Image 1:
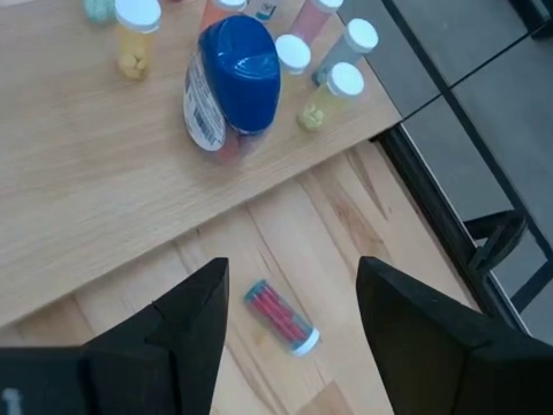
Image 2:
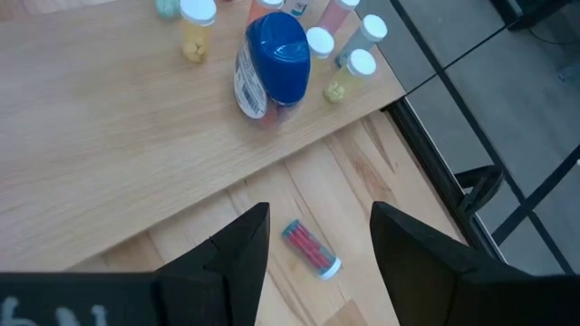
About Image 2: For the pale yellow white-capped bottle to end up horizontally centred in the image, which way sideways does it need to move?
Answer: right
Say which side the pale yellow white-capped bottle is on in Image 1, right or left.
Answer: left
